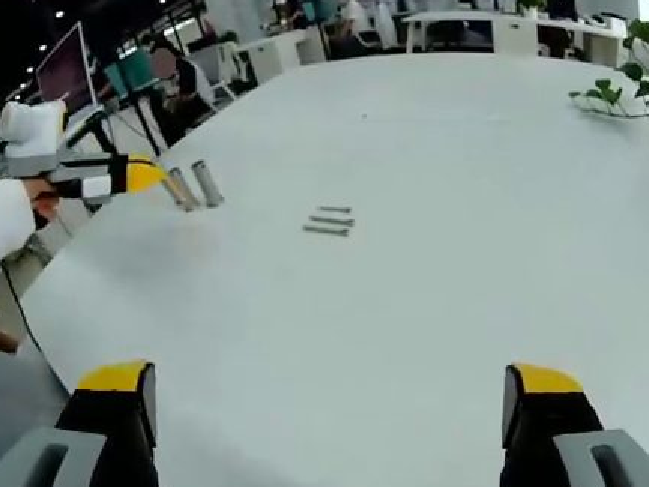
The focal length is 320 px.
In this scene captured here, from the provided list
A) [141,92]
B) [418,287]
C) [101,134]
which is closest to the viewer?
[418,287]

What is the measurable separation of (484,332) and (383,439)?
101 mm

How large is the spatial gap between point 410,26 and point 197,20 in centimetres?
446.3

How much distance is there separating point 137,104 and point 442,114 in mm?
1876

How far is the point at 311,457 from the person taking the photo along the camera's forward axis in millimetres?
166

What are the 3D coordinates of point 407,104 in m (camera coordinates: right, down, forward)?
(0.157, -0.256, 0.539)

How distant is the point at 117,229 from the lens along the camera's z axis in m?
0.450

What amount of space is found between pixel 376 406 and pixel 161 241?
340 mm

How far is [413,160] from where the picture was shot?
15.33 inches

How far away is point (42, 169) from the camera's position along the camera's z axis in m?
0.207

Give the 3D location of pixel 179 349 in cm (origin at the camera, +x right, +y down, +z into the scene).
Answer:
(-12.7, 9.5, 25.0)

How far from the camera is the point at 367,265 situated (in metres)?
0.277

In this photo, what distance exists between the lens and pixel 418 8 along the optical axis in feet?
12.590

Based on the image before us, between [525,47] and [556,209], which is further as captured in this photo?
[525,47]

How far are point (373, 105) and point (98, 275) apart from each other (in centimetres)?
55.6

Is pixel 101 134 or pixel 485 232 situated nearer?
pixel 485 232

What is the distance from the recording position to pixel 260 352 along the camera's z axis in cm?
23.4

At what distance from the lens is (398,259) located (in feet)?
0.899

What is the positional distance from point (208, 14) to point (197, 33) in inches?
17.62

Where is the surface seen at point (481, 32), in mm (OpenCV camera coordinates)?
(2067, -2686, 3087)

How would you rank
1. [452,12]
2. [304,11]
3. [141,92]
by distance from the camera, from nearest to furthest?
[141,92]
[452,12]
[304,11]

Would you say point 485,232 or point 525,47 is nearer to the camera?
point 485,232

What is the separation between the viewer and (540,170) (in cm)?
31.5
